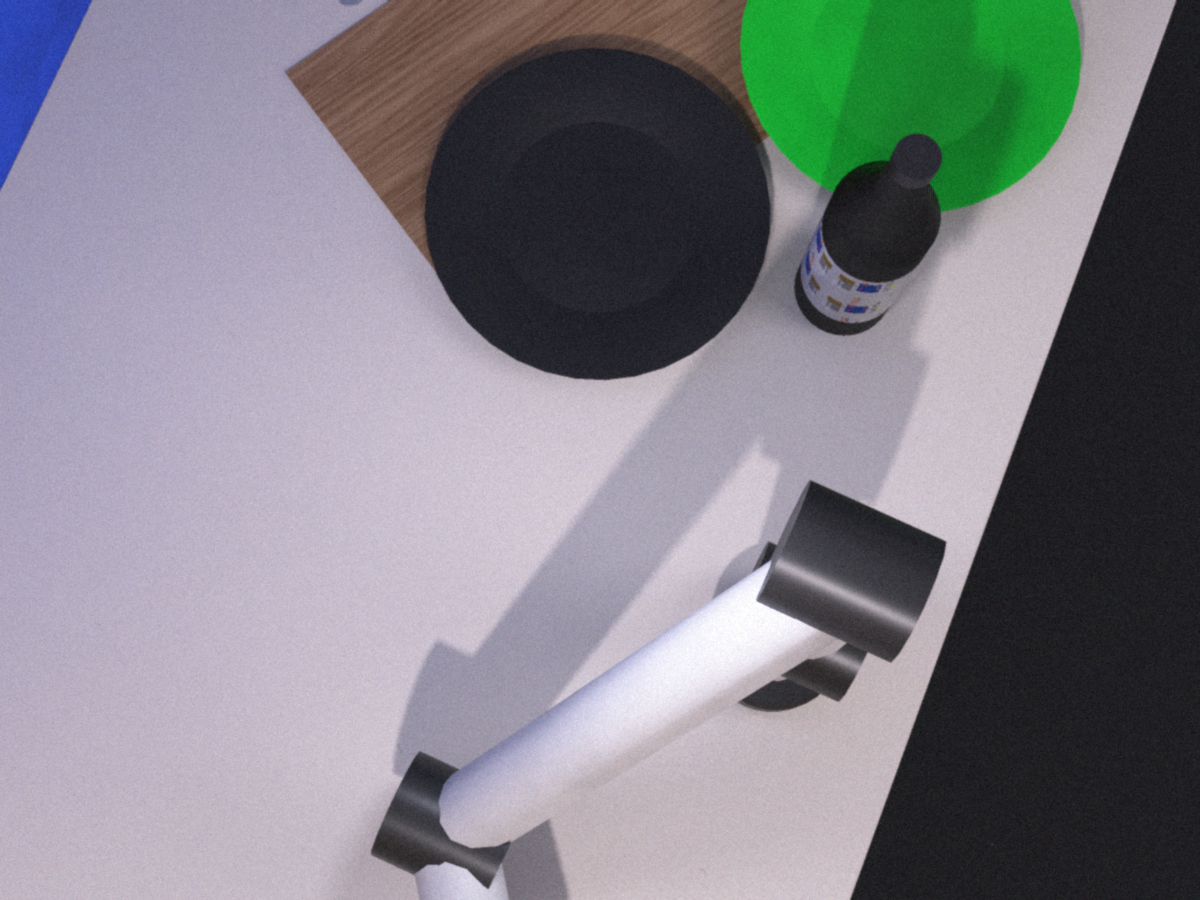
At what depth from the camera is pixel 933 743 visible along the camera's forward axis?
227.9 cm

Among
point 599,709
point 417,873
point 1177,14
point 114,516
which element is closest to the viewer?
point 599,709

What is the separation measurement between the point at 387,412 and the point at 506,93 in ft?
0.870

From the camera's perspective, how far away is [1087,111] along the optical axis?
58.17 inches

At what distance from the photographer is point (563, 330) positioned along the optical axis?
4.664 ft

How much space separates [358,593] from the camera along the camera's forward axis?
1393 mm

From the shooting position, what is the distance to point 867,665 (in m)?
1.393

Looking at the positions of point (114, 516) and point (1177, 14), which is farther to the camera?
point (1177, 14)

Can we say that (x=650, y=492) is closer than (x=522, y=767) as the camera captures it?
No

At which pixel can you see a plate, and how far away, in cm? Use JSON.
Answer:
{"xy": [597, 214], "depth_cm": 144.5}

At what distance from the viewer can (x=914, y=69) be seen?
147.4cm

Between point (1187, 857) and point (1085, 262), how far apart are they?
750 millimetres

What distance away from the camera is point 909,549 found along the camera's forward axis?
3.385 ft

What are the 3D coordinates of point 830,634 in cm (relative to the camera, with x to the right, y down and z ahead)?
(13.0, 10.4, 105.3)

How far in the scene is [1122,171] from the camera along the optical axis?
2.419 metres

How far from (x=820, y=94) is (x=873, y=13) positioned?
0.265ft

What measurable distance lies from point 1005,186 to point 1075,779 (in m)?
1.063

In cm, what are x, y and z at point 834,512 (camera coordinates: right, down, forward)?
(13.0, 3.5, 103.6)
